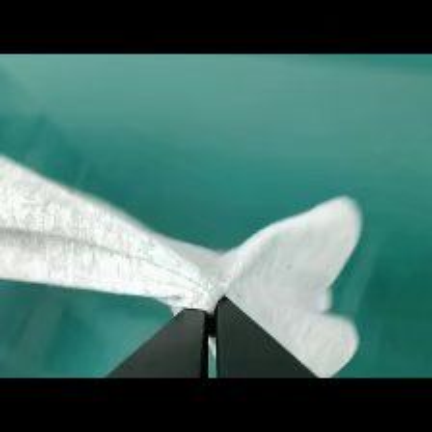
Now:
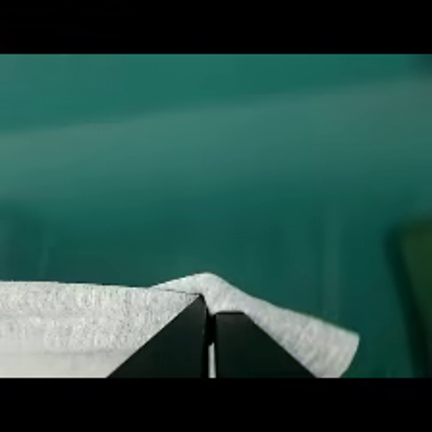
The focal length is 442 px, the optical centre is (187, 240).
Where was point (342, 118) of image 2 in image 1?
out of view
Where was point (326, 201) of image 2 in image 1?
out of view
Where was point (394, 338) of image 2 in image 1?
out of view
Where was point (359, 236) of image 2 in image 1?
out of view
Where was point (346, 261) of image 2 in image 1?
out of view
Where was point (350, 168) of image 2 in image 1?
out of view
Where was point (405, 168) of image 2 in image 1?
out of view
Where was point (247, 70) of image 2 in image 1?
out of view
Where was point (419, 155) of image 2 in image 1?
out of view
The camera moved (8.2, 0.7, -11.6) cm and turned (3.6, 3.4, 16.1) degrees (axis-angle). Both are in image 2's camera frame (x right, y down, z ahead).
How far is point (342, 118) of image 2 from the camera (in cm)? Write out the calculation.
In image 1: out of view, so can't triangulate
Estimated depth ≈ 61.7 cm
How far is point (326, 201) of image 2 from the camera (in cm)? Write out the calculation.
In image 1: out of view, so can't triangulate
Estimated depth ≈ 58.7 cm
